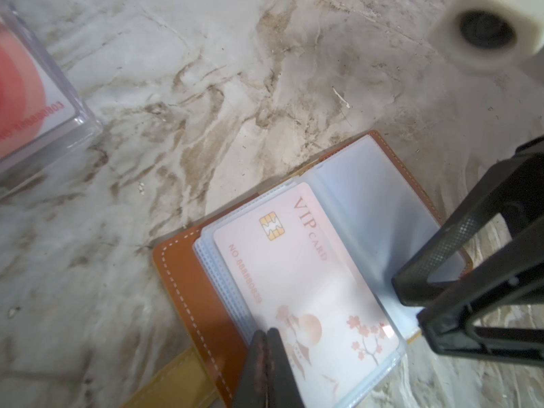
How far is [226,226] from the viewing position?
10.5 centimetres

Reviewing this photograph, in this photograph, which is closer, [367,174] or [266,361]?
[266,361]

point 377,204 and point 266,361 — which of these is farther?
point 377,204

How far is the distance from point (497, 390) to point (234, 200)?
175mm

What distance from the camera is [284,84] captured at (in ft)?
0.527

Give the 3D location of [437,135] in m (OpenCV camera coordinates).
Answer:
(0.129, -0.049, 0.186)

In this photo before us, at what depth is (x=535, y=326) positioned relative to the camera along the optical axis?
149mm

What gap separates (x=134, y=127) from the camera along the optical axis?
0.121 m

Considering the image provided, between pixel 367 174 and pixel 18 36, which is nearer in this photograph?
pixel 18 36

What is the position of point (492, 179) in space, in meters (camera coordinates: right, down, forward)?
(0.104, -0.010, 0.112)

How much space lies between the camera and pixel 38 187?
100mm

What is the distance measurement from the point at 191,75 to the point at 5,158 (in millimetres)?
96

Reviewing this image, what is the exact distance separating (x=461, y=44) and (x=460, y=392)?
0.156 metres

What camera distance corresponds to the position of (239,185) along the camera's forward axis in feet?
0.414

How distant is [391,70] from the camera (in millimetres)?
199

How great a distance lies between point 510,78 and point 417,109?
5.84 inches

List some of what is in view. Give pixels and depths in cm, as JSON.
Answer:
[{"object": "leather cover", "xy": [183, 269], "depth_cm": 9.8}, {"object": "pale pink VIP credit card", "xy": [296, 269], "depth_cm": 10.6}]

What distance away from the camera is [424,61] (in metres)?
0.217
